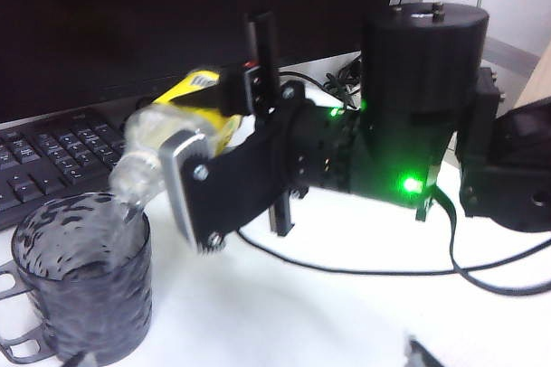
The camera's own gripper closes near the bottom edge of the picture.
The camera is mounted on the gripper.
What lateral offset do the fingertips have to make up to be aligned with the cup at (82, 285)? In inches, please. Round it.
Seen from the wrist camera, the cup at (82, 285) is offset from the fingertips by 4 in left.
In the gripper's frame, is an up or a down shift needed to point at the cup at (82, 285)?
For pointing at the cup at (82, 285), the required vertical shift in the tool frame is down.
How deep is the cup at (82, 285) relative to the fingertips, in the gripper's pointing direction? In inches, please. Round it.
In the pointing direction, the distance still to close between the jaws and the cup at (82, 285) is 4 in.
